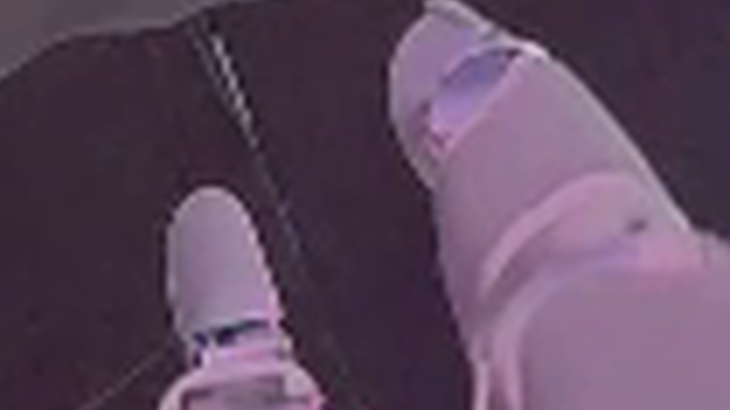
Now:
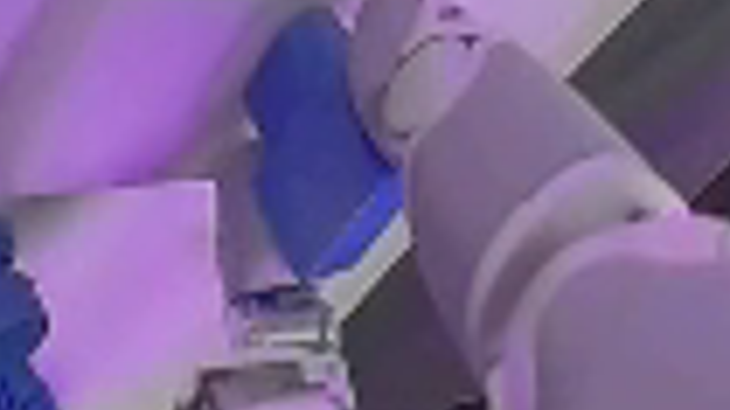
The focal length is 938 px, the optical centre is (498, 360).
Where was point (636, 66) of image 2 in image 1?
out of view
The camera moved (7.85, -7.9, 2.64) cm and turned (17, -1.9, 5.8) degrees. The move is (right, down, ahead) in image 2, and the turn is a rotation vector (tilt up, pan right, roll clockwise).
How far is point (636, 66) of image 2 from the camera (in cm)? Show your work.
Match in image 1: out of view, so can't triangulate
Depth by eye ≈ 28.8 cm
